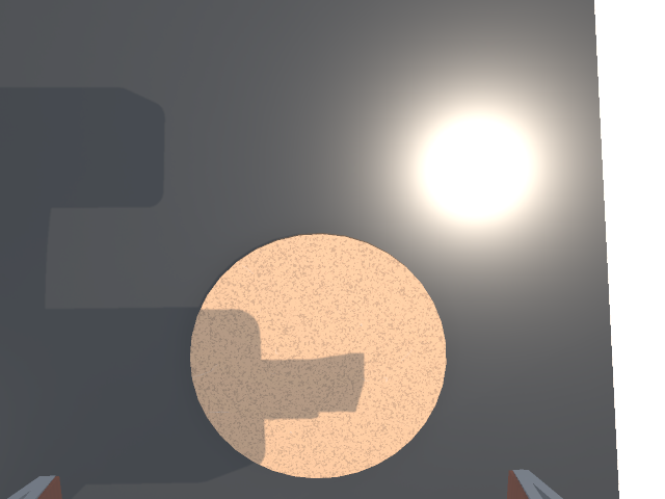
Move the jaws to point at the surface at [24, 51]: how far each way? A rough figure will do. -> Left by 10 centimeters; up by 11 centimeters
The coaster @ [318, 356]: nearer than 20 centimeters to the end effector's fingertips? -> Yes
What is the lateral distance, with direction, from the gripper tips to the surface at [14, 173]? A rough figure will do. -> Left by 11 centimeters
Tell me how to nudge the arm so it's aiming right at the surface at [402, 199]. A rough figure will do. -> Right by 4 centimeters; up by 6 centimeters
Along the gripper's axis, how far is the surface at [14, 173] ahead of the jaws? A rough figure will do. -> ~10 centimeters
